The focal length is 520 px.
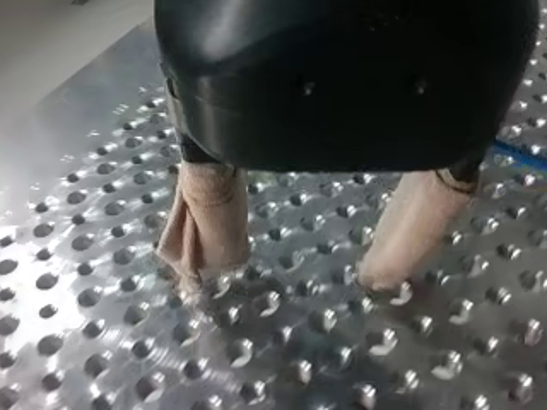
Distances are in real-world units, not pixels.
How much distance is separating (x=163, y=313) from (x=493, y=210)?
12.8cm

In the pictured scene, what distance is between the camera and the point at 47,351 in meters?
0.173

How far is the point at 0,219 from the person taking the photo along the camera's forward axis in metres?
0.222

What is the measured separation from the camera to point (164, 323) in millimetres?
176

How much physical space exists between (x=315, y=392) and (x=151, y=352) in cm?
5.5

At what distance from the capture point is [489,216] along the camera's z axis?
0.195m

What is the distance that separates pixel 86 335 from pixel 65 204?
71 millimetres

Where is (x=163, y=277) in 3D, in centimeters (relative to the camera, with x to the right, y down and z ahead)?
(-4.0, 2.7, 19.1)

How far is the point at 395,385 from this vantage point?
15.2 centimetres

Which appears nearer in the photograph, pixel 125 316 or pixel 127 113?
pixel 125 316

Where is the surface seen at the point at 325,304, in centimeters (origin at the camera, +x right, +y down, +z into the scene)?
(1.8, 3.4, 17.5)

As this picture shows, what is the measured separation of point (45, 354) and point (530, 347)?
154mm

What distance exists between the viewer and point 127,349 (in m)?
0.171

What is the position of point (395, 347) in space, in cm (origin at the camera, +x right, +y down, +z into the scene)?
(3.8, 4.5, 16.0)

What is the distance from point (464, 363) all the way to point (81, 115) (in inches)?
8.56

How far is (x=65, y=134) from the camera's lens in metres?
0.262

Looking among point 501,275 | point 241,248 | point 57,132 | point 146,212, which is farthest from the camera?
point 57,132

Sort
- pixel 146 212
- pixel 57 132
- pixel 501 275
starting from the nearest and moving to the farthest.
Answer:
1. pixel 501 275
2. pixel 146 212
3. pixel 57 132

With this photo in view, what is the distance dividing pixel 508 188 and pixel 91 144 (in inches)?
7.42

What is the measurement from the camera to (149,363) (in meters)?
0.166

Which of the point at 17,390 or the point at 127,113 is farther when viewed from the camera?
the point at 127,113

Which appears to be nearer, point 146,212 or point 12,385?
point 12,385

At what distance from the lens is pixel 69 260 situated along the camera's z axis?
0.202m
